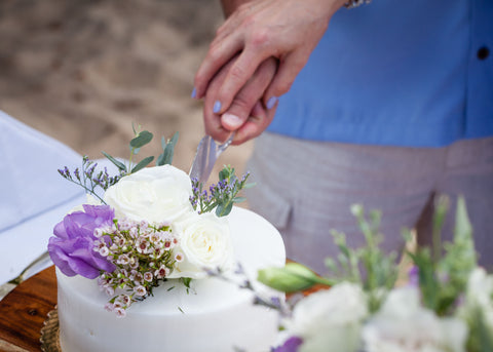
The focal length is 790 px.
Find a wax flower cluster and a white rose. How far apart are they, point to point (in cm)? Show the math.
Wax flower cluster: at (135, 260), depth ≈ 67.3 cm
White rose: at (152, 195), depth ≈ 69.9 cm
Difference in the image plane ≈ 5.6 cm
Depth difference = 69.9 - 67.3 = 2.6 cm
Distance = √(difference in the image plane² + depth difference²) = √(5.6² + 2.6²) = 6.2 cm
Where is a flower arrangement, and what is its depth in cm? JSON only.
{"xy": [145, 226], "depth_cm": 67.4}
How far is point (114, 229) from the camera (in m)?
0.67
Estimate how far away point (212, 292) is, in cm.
71.6
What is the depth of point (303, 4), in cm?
92.5
